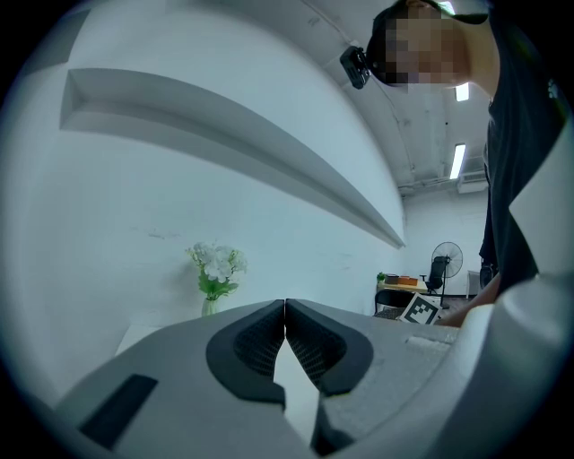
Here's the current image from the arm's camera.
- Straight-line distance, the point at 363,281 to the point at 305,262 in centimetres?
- 85.2cm
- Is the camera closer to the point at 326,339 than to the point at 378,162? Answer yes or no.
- Yes
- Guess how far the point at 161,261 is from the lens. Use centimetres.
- 30.7cm
